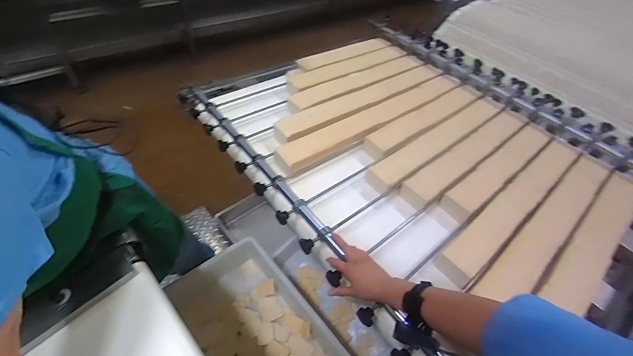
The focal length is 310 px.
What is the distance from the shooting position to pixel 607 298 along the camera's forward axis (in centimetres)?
72.1

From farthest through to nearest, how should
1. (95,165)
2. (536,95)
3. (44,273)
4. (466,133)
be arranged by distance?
(536,95), (466,133), (95,165), (44,273)

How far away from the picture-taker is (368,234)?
2.754 ft

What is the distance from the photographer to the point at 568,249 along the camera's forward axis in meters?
0.76

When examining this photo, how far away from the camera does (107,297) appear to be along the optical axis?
660 millimetres

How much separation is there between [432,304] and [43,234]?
61.0 cm

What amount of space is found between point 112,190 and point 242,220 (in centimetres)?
123.5

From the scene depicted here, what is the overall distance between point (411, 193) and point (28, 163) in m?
0.79

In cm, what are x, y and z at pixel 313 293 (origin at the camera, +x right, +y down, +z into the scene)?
(-1.6, 57.3, 156.3)

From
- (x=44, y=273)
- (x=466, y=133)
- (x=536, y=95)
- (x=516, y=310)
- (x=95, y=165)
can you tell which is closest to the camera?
(x=516, y=310)

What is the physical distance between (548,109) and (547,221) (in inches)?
31.27

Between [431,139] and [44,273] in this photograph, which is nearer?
[44,273]

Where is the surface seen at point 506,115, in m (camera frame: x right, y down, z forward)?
(0.659, -0.217, 1.092)

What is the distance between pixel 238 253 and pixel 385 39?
1.16 m

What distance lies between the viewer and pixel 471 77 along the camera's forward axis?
1224 millimetres

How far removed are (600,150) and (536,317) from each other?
3.098ft

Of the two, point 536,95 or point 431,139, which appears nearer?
point 431,139

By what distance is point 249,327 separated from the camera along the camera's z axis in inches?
44.21

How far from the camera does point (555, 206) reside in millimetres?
851

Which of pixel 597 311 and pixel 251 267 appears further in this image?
pixel 251 267

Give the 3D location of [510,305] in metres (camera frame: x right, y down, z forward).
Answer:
(0.238, 0.157, 0.386)

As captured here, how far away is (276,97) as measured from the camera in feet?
3.74

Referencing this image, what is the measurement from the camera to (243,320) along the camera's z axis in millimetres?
1149
